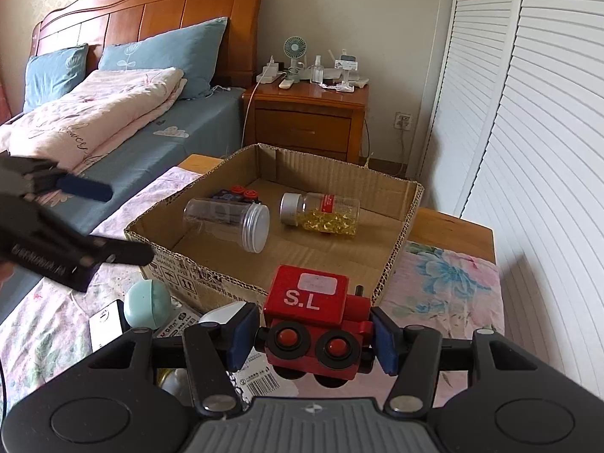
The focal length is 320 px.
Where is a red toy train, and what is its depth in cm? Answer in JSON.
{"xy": [318, 331], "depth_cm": 11.9}
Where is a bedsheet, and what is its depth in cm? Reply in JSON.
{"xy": [446, 291], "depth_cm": 34.6}
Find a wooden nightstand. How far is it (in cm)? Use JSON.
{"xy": [306, 118], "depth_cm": 114.5}
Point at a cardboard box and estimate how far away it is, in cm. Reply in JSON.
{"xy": [205, 270], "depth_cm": 25.2}
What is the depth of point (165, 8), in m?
1.093
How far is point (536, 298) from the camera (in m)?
0.403
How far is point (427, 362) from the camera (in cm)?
7.2
